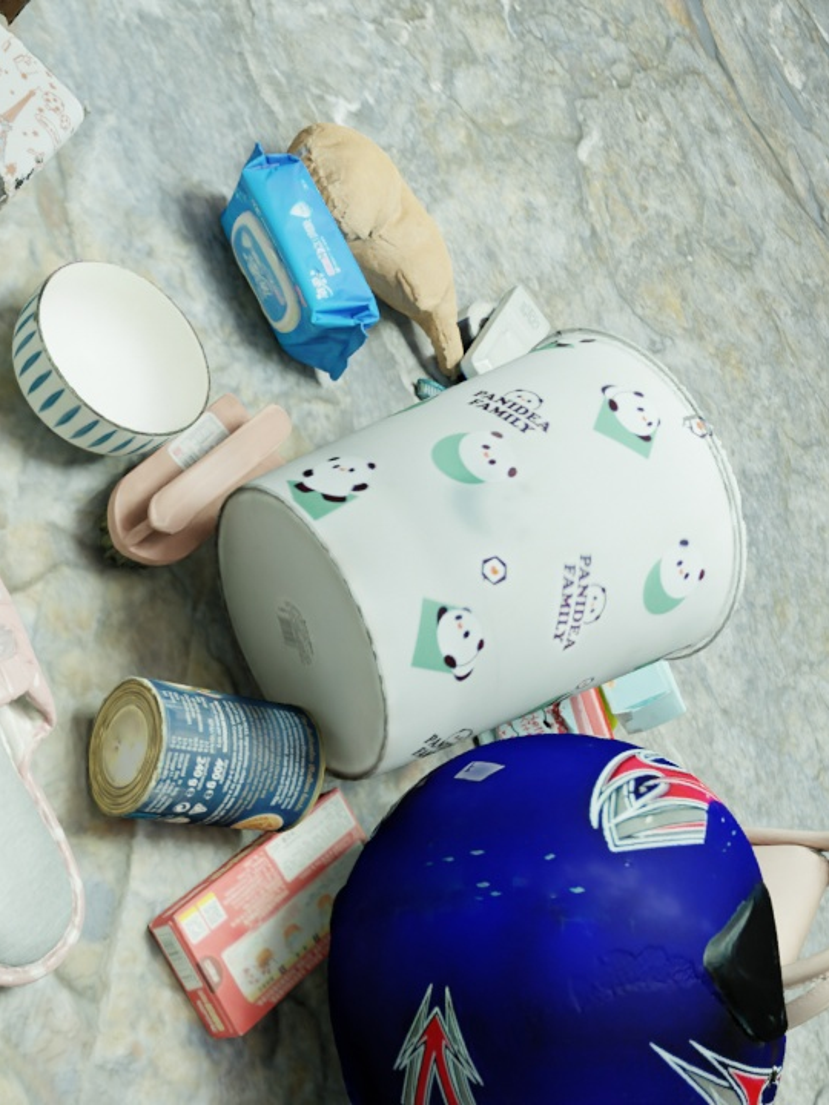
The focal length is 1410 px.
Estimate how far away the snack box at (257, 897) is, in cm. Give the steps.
Edge pixels: (177, 980), (367, 831)
Real size parallel to the image plane ≈ 13.9 cm
Apparent size = √((367 - 177)² + (980 - 831)²) = 241 px
Distance = focal length · real size / apparent size = 1410 · 13.9 / 241 = 81.3 cm
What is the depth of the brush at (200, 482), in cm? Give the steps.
Edge pixels: (116, 551), (284, 410)
Real size parallel to the image plane ≈ 13.3 cm
Apparent size = √((284 - 116)² + (551 - 410)²) = 219 px
Distance = focal length · real size / apparent size = 1410 · 13.3 / 219 = 85.6 cm
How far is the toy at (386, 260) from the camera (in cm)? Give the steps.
Edge pixels: (311, 124), (457, 368)
Real size parallel to the image plane ≈ 21.9 cm
Apparent size = √((457 - 311)² + (368 - 124)²) = 284 px
Distance = focal length · real size / apparent size = 1410 · 21.9 / 284 = 108.7 cm
